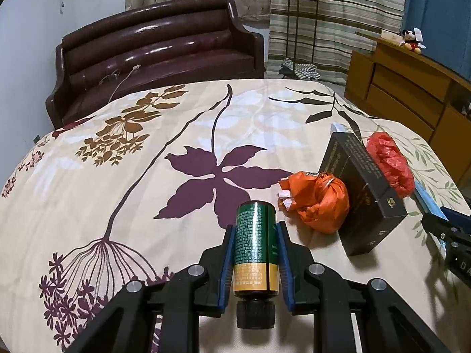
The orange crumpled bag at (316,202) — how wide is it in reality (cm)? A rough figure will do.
5 centimeters.
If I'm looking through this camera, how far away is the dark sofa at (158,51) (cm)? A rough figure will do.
145 centimeters.
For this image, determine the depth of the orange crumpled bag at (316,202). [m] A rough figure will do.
0.14 meters.
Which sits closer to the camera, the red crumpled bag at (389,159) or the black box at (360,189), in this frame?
The black box.
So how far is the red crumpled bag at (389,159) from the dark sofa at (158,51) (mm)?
1986 millimeters.
